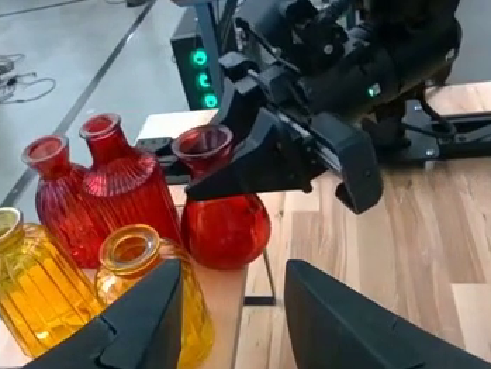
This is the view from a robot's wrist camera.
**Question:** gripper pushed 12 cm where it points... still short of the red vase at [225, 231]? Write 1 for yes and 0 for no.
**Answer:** 1

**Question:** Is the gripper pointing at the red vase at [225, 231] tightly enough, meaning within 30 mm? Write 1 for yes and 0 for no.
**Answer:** 0

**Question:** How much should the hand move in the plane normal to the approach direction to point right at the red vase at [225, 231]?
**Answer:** right: 0.9 cm / down: 7.7 cm

